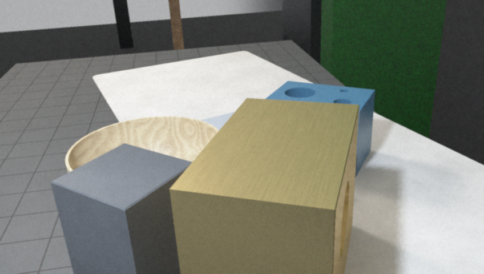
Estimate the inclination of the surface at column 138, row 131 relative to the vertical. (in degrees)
9°
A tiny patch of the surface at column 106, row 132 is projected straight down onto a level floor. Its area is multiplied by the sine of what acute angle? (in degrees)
2°
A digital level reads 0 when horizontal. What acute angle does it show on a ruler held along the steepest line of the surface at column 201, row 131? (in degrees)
84°
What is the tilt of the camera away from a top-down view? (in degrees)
65°
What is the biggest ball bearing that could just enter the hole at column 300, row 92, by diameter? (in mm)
29 mm
